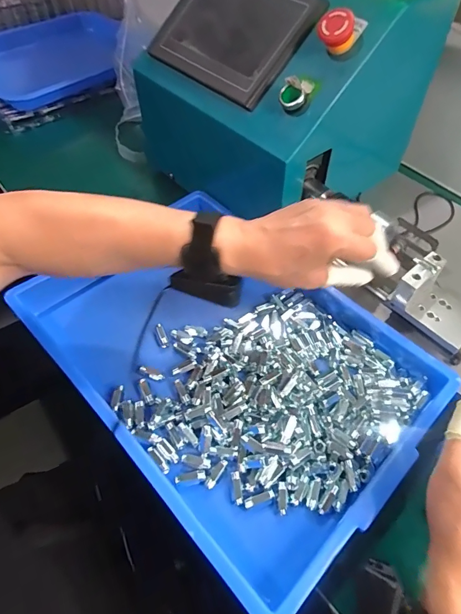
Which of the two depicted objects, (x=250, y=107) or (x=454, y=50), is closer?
(x=250, y=107)

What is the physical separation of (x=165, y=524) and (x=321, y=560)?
0.29 metres

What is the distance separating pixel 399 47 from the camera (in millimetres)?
539

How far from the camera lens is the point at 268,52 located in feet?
1.50

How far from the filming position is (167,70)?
52.2cm

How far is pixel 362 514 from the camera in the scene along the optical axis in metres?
0.34

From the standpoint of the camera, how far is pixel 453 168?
62.9cm

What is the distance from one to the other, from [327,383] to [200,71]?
40.8 cm

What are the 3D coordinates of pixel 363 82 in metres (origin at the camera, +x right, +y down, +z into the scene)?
(0.204, -0.344, 0.591)

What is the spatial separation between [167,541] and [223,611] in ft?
0.34

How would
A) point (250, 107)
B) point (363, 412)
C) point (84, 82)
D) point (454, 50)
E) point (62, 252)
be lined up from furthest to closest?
point (84, 82), point (454, 50), point (250, 107), point (363, 412), point (62, 252)

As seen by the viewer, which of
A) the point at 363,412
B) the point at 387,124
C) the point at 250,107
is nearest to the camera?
the point at 363,412

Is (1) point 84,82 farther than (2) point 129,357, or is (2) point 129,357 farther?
(1) point 84,82

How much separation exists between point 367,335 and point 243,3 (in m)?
0.43

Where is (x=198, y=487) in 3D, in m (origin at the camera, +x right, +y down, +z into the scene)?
(-0.029, 0.169, 0.388)

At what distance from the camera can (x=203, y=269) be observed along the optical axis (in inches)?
14.93

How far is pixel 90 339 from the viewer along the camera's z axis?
0.50m

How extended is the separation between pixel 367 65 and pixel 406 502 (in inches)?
22.73

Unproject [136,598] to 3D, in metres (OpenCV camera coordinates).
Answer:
(-0.110, 0.343, 0.498)

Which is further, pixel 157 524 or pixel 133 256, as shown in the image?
pixel 157 524

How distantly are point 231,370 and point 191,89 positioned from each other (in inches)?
13.77

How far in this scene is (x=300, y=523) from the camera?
37.0 cm

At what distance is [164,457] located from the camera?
1.318ft
